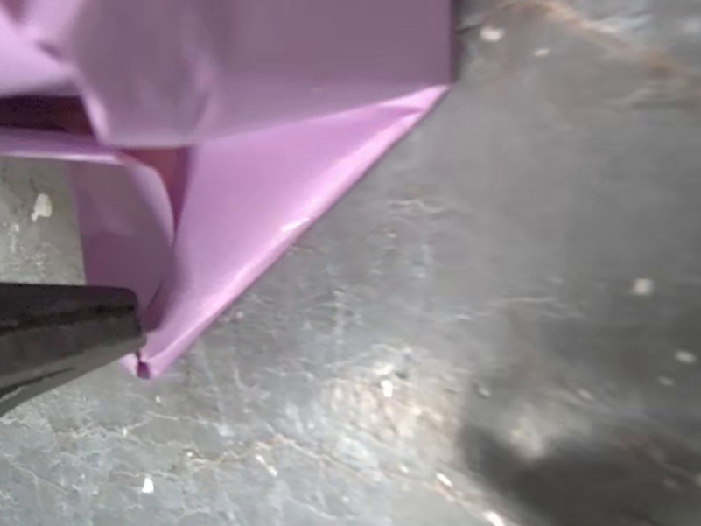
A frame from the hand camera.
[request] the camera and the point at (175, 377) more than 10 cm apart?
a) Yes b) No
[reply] a
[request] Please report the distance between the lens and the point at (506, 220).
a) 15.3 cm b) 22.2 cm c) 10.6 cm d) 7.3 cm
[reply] c
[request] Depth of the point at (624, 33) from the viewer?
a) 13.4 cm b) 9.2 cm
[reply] b
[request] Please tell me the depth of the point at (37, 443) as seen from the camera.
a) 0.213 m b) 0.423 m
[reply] a
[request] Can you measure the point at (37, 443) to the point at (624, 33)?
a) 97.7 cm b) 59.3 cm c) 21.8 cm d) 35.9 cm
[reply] c
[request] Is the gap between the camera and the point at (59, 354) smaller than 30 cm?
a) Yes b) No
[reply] a
